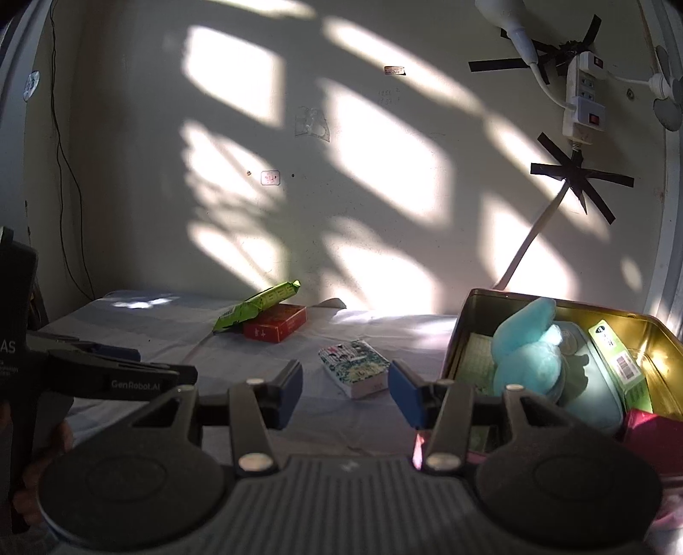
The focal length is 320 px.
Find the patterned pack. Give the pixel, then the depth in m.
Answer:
(356, 371), 0.302 m

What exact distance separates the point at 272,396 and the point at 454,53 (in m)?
0.509

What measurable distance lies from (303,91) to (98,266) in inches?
23.88

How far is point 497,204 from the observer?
436mm

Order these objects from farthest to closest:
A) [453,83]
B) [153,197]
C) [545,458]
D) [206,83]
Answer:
[153,197] → [206,83] → [453,83] → [545,458]

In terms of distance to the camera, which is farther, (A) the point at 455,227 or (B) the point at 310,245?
(B) the point at 310,245

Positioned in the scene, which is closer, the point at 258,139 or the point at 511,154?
the point at 511,154

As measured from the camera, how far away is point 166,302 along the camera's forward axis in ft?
1.719

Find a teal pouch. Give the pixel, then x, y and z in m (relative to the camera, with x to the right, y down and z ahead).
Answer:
[593, 384], at (0.229, 0.084, 0.226)

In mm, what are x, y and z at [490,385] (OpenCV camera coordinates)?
(125, 81, 256)

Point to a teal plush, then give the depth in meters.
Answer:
[527,349], 0.222 meters

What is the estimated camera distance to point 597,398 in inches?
8.11

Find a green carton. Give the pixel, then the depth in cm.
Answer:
(618, 363), 23.5 cm

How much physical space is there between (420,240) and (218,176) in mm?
350

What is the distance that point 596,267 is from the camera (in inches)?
17.24

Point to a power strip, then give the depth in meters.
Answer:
[582, 98], 0.293 meters

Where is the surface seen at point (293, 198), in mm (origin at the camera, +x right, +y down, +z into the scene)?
(-89, -151, 478)

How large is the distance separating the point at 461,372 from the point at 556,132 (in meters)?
0.408

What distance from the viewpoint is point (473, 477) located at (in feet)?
0.168

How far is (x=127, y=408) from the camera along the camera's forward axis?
0.820ft

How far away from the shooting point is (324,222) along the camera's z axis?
0.486 metres

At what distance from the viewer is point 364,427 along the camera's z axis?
0.258 meters
